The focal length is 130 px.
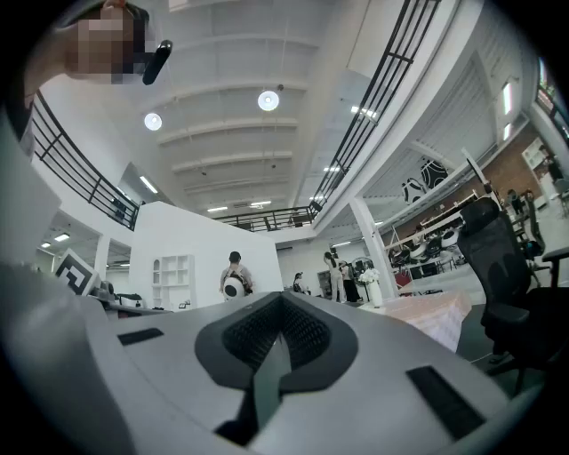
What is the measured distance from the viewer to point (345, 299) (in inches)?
137.04

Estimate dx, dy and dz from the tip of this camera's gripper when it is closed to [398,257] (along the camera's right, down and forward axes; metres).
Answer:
(2.027, 0.489, 1.762)

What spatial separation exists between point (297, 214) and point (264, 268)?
136.71 inches

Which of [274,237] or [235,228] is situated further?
[274,237]

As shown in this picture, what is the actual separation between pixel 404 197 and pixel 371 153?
93.1 cm

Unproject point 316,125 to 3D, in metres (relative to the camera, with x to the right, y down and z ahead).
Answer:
(1.128, -3.312, 3.727)

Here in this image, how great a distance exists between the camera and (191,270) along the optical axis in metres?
2.559

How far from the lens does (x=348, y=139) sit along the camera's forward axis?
2.760 m

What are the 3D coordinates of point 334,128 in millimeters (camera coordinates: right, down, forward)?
(2165, -4074, 4632)

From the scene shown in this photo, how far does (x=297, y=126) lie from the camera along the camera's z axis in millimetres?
4753

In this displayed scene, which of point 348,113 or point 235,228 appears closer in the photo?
point 235,228

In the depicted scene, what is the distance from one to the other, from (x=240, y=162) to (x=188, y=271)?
16.605 feet

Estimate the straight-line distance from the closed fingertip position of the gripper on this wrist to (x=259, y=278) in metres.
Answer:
2.817

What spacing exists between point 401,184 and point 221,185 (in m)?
7.583

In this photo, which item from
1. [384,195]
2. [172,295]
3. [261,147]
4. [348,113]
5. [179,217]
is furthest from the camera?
[261,147]

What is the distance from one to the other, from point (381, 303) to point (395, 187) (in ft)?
12.391

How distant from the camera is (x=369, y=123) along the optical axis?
2.087 metres

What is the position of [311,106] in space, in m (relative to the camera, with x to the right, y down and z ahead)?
(0.977, -4.058, 3.566)

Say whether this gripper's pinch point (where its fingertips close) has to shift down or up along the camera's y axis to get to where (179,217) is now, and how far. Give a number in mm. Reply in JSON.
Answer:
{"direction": "up", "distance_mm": 286}

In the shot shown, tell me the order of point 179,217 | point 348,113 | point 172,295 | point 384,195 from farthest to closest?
point 348,113 → point 384,195 → point 179,217 → point 172,295

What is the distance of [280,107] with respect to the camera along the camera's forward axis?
3.928 m

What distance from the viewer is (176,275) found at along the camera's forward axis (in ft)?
8.005

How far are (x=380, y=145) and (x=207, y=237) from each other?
155.26 inches

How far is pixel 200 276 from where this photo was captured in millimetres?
2597

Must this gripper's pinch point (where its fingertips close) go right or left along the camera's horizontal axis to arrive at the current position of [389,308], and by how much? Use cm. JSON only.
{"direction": "right", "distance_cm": 65.5}

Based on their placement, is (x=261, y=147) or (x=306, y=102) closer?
(x=306, y=102)

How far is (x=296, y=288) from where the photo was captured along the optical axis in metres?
4.113
